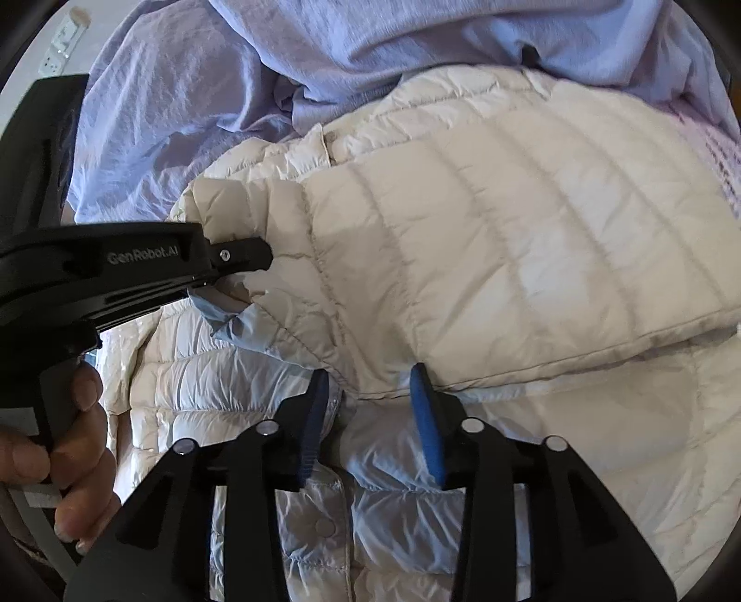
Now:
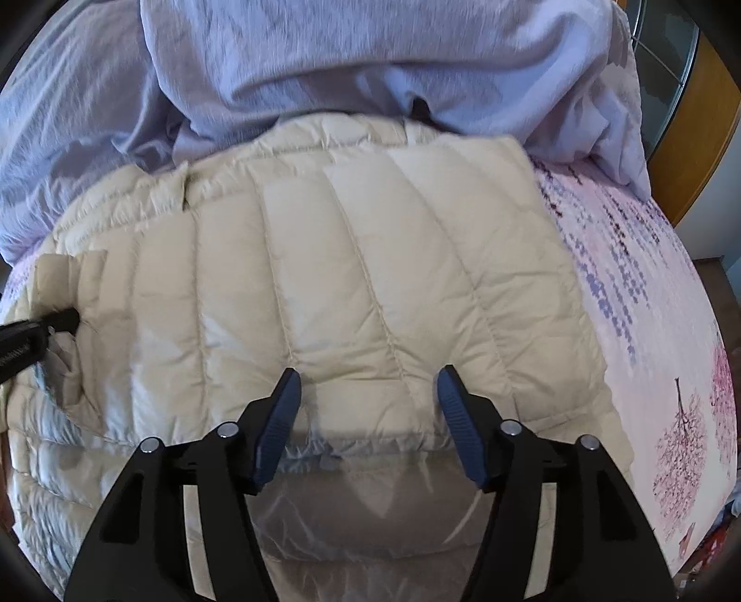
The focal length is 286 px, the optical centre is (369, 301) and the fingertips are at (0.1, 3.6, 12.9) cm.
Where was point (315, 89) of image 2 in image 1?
[431, 44]
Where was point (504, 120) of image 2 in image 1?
[607, 61]
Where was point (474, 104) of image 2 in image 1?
[577, 48]
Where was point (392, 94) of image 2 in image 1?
[502, 45]
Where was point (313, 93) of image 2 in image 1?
[430, 49]
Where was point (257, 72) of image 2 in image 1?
[370, 33]
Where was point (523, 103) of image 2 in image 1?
[619, 44]
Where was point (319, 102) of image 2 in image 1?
[438, 56]
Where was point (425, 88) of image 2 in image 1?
[531, 36]
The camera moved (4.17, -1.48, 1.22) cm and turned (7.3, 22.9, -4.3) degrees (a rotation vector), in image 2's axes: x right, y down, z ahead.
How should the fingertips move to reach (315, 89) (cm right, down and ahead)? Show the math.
In image 1: (431, 44)
Lens distortion: too large to triangulate
Depth by eye ~ 19.4 cm
Right of the camera ~ -4.7 cm
Down from the camera ~ -18.5 cm
From the fingertips = (right, down, depth) - fingertips = (-4.7, -18.5, 19.4) - (0.1, 3.6, 12.9) = (-4.8, -22.1, 6.5) cm
Between the fingers? no
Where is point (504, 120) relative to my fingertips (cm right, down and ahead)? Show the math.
In image 1: (607, 61)
Lens distortion: too large to triangulate
Depth by eye ~ 20.9 cm
Right of the camera ~ 12.8 cm
Down from the camera ~ -17.3 cm
From the fingertips = (right, down, depth) - fingertips = (12.8, -17.3, 20.9) - (0.1, 3.6, 12.9) = (12.7, -20.9, 8.0) cm
Between the fingers? no
